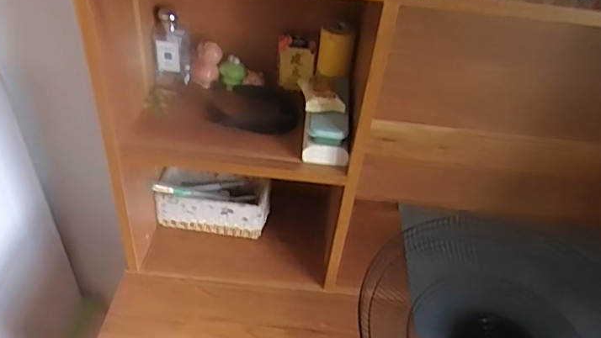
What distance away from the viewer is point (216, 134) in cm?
67.4

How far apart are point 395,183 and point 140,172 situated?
45.1cm

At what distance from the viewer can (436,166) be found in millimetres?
883

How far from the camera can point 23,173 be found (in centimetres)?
84.5

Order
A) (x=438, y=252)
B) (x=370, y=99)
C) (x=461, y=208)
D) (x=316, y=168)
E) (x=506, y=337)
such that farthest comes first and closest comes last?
(x=461, y=208) → (x=438, y=252) → (x=506, y=337) → (x=316, y=168) → (x=370, y=99)

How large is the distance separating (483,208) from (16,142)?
82.5 cm

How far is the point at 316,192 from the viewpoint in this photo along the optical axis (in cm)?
93.4

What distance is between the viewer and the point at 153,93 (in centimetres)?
73.8

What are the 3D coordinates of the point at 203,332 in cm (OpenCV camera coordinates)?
(-14.2, 23.9, 71.1)

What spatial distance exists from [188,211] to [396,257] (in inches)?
14.09

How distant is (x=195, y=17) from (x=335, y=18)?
21.9 centimetres

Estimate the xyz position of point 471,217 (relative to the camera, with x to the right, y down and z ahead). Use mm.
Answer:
(314, 89, 898)

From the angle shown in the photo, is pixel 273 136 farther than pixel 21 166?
No

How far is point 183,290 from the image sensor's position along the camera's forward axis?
0.761 m

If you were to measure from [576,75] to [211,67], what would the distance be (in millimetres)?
571

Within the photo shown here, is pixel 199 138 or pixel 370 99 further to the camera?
pixel 199 138

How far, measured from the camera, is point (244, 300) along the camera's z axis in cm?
76.1

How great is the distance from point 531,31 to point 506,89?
3.84 inches

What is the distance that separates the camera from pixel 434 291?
795mm

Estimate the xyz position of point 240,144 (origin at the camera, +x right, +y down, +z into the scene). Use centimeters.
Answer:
(-8.2, -3.4, 66.7)

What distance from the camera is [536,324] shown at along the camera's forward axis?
0.800 m

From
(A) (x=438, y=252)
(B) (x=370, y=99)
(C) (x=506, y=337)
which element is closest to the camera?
(B) (x=370, y=99)

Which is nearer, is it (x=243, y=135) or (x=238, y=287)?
(x=243, y=135)
